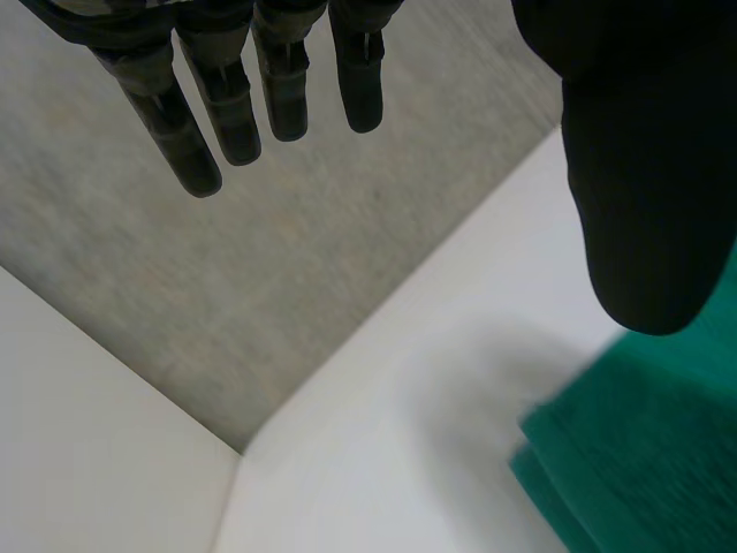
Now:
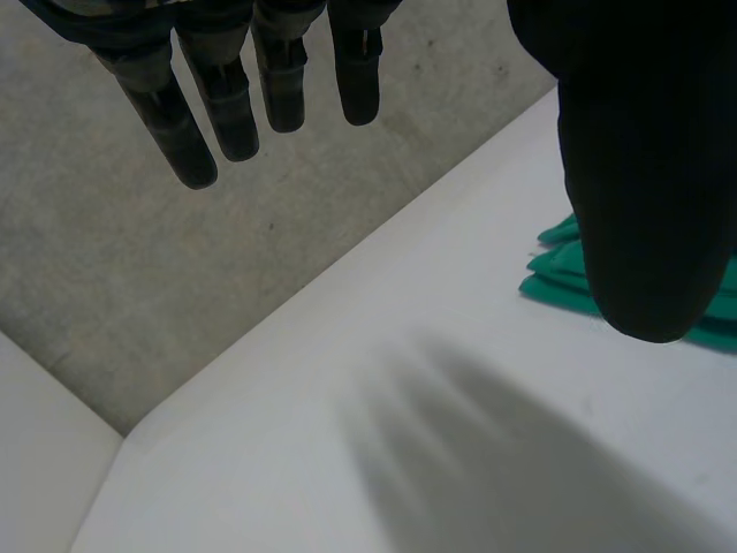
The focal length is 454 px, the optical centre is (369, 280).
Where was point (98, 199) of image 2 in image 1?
[183, 190]
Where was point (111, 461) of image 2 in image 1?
[231, 483]
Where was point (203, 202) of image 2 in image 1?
[294, 180]
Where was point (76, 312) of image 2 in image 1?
[176, 320]
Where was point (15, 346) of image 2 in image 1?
[120, 362]
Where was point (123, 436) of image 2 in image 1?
[240, 453]
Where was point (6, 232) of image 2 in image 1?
[96, 239]
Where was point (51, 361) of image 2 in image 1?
[157, 375]
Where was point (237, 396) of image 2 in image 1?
[371, 402]
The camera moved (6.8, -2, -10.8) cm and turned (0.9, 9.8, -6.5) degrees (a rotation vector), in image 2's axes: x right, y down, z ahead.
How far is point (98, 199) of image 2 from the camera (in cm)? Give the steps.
Match in image 1: (183, 190)
Lens distortion: small
Without the rotation = (183, 190) rotated by (-0.9, -9.8, 6.5) degrees = (98, 163)
Disparity in y = 163 − 199 = -36 px
Pixels from centre = 163 − 280 = -117 px
Depth = (focal length × move down − pixels from centre × move ahead) / disparity = (454 × (-2) − (-117) × (-10.8)) / (-36) = (-908 − 1263.6) / (-36) = -2171.6 / (-36) = 60.3 cm
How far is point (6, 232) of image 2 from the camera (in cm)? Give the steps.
Match in image 1: (96, 239)
Lens distortion: small
Without the rotation = (96, 239) rotated by (-0.9, -9.8, 6.5) degrees = (-15, 202)
Disparity in y = 202 − 232 = -30 px
Pixels from centre = 202 − 280 = -78 px
Depth = (focal length × move down − pixels from centre × move ahead) / disparity = (454 × (-2) − (-78) × (-10.8)) / (-30) = (-908 − 842.4) / (-30) = -1750.4 / (-30) = 58.3 cm
